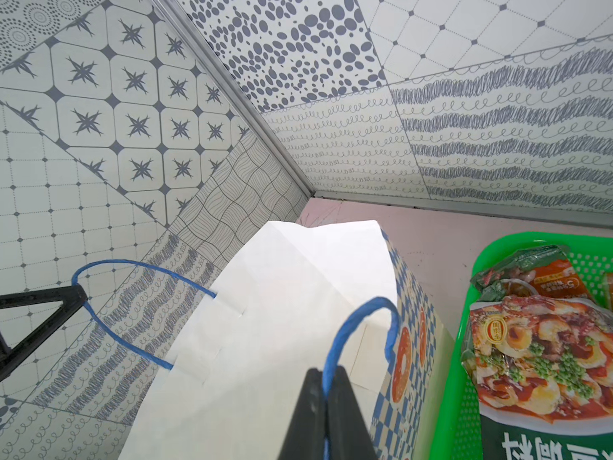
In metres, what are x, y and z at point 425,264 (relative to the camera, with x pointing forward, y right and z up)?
(0.529, 0.229, -0.060)

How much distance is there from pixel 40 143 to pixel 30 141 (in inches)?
0.46

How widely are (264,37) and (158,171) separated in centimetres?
33.6

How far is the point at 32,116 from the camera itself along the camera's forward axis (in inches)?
18.90

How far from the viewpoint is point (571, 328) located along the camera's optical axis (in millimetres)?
280

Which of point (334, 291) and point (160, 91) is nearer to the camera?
point (334, 291)

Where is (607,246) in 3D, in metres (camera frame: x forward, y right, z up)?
(0.307, 0.349, -0.017)

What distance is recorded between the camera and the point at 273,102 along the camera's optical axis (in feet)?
2.176

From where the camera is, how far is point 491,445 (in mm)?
256

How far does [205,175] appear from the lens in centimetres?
68.9

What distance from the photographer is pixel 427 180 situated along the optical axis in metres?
0.581

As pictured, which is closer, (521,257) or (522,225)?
(521,257)

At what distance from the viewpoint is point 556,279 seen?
0.341 metres

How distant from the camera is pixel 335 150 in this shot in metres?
0.678

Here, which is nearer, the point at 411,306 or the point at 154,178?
the point at 411,306

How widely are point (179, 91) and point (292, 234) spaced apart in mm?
491

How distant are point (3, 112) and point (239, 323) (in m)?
0.486

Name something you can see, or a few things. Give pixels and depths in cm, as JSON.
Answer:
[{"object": "large black-banded packet", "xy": [556, 366], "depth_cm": 26.7}, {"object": "green basket", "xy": [451, 388], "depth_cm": 31.9}]
